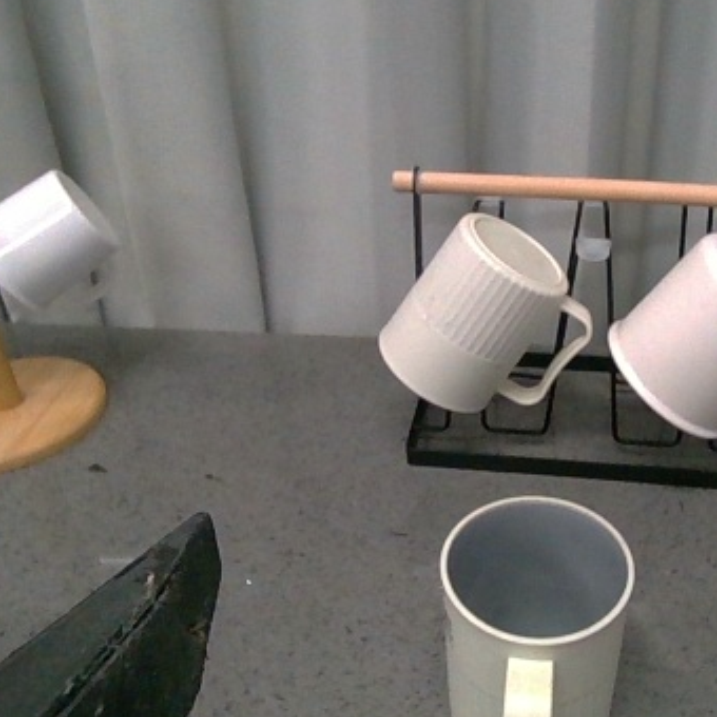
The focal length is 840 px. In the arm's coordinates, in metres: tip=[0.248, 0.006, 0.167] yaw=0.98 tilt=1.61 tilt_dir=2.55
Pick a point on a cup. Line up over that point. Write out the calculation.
Cup: pixel (538, 642)
Going straight down, the gripper lands: below the picture
Error right in the picture: about 0.010 m
Error up in the picture: about 0.152 m
Picture right, in the arm's axes = (cos(yaw), sin(yaw)) = (cos(0.98), sin(0.98)) = (0.557, 0.830)
Picture up, in the arm's axes = (-sin(yaw), cos(yaw)) = (-0.830, 0.557)
Move = error right * picture right + error up * picture up = 0.010 * (0.557, 0.830) + 0.152 * (-0.830, 0.557) = (-0.121, 0.093) m
Target = tip + move = (0.248, 0.006) + (-0.121, 0.093) = (0.127, 0.099) m
Length of the move = sqrt((-0.121)^2 + 0.093^2) = 0.153 m
Lined up before moving (within 0.02 m)? 0.153 >= 0.02, so no
